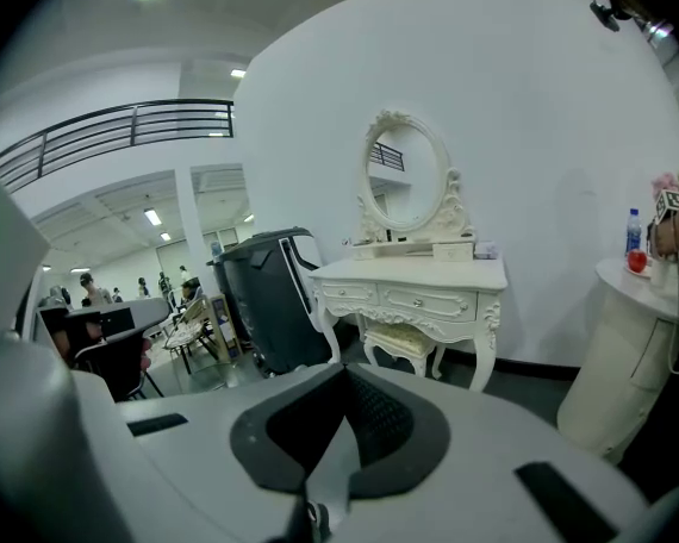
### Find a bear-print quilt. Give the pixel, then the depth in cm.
No bear-print quilt in view

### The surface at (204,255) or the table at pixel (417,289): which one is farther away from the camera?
surface at (204,255)

